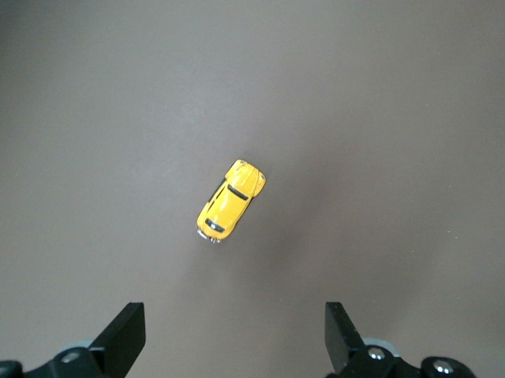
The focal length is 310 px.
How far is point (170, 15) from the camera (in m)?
0.376
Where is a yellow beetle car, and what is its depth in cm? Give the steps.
Pixel: (242, 183)
Opposite edges: (203, 238), (254, 167)
Size in pixels = √((254 - 203)² + (238 - 167)²) = 87 px
Physical size ≈ 11.2 cm
Distance from the camera = focal length × physical size / size in pixels = 310 × 11.2 / 87 = 39.9 cm
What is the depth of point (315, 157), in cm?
41.1
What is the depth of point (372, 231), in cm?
42.8
